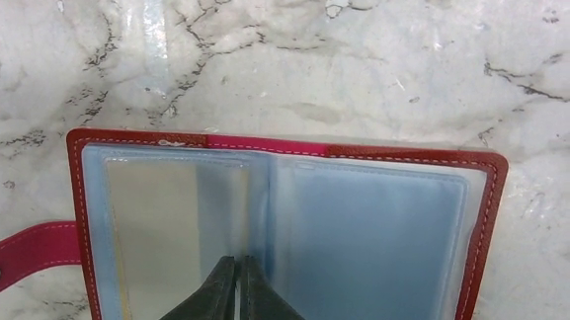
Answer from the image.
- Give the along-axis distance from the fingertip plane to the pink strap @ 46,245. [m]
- 0.018 metres
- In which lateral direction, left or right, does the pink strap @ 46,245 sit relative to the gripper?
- left
